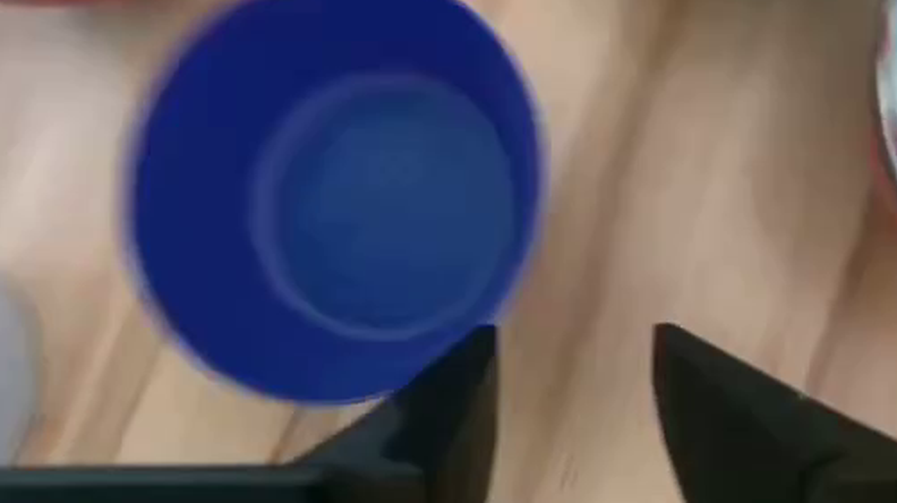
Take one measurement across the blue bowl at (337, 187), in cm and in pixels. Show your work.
Physical span ≈ 11.6 cm
Edge pixels: (158, 311), (509, 57)
Span in the image = √((509 − 158)² + (311 − 57)²) = 433 px
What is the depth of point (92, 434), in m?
0.20
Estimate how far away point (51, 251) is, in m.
0.21
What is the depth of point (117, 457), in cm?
20.2
